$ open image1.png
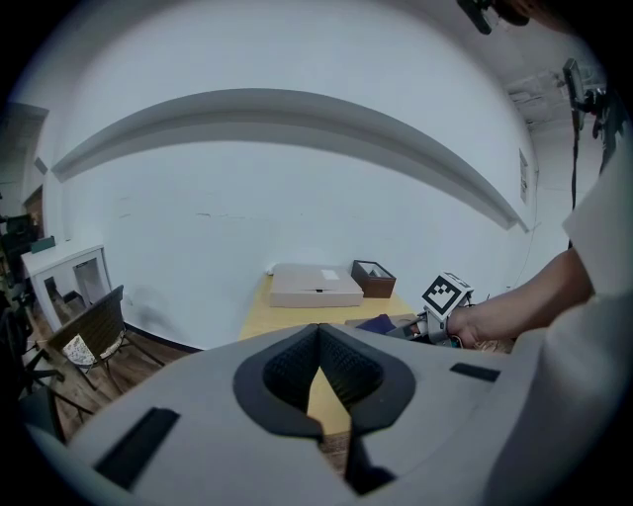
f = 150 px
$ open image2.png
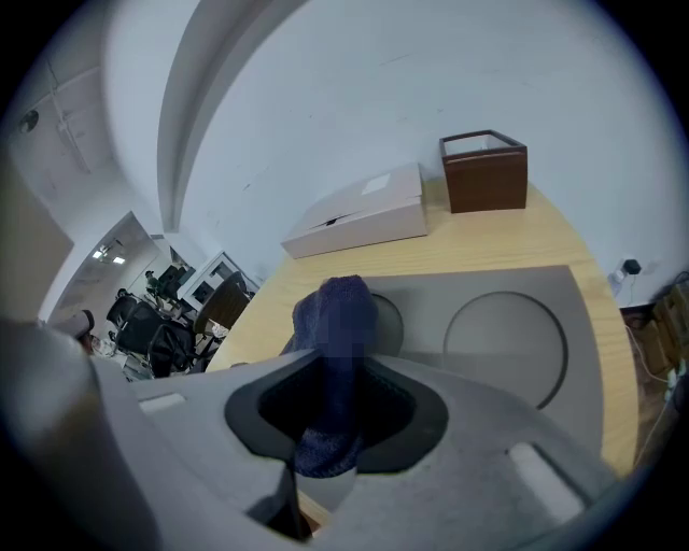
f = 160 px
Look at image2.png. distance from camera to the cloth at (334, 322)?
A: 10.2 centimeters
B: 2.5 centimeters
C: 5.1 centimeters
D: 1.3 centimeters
A
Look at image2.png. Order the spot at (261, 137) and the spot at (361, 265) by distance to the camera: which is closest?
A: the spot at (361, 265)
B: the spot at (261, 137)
A
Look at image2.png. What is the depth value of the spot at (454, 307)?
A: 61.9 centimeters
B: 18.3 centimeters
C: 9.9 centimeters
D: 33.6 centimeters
C
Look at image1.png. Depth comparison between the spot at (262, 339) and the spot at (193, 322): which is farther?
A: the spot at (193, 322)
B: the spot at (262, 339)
A
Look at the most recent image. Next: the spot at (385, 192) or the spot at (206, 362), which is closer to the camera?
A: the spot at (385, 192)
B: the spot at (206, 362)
A
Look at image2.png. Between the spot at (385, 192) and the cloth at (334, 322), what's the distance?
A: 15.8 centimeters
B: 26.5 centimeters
B
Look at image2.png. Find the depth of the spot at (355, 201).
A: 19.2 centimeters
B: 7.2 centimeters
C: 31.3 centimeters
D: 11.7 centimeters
C
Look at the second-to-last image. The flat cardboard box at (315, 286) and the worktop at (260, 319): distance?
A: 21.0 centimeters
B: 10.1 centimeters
A
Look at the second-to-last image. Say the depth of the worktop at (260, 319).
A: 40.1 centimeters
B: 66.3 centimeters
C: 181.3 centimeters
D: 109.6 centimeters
A
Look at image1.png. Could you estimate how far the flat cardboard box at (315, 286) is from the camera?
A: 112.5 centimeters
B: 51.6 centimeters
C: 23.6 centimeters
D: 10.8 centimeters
B
